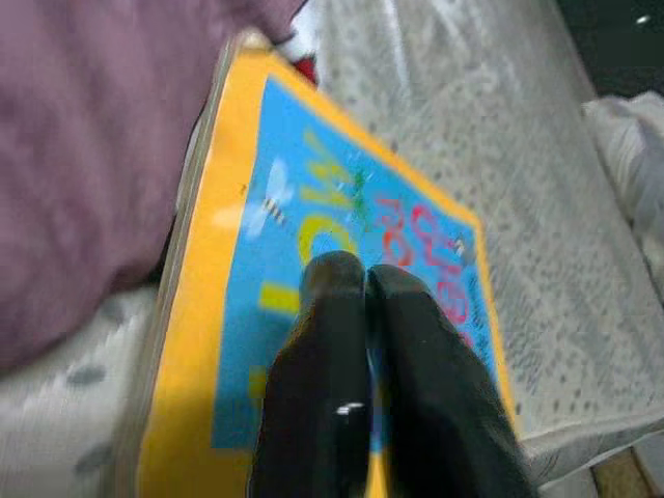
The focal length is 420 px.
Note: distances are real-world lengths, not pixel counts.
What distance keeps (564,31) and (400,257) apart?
1.084 meters

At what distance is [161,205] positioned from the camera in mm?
110

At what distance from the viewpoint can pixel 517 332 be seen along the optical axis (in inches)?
10.39

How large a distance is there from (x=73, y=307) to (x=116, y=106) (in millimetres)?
48

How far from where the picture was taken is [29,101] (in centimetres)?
8.1

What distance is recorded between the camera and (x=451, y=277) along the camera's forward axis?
0.220 m

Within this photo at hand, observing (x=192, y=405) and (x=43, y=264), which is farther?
(x=192, y=405)

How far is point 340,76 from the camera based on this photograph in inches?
9.33

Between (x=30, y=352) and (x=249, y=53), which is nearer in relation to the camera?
(x=30, y=352)

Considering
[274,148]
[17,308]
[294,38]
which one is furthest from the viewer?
[294,38]

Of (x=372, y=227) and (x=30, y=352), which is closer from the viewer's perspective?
(x=30, y=352)

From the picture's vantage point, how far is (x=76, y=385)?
9.8 cm

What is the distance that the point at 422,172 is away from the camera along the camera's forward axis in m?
0.259

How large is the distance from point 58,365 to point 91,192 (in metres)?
0.041

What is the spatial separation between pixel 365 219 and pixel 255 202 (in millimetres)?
56

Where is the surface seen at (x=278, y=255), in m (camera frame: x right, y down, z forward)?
(-0.018, 0.003, 0.138)

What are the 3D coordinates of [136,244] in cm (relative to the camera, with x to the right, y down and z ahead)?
(-4.7, -0.1, 10.1)

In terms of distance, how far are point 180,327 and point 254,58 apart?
4.21 inches

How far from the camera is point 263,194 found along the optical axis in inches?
5.56

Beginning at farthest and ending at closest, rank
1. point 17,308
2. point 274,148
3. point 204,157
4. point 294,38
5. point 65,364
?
point 294,38 > point 274,148 > point 204,157 > point 65,364 > point 17,308

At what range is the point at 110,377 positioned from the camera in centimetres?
10.4

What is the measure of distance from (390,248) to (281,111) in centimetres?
7.3

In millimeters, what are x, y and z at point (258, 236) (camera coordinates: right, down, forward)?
(-24, -4, 134)
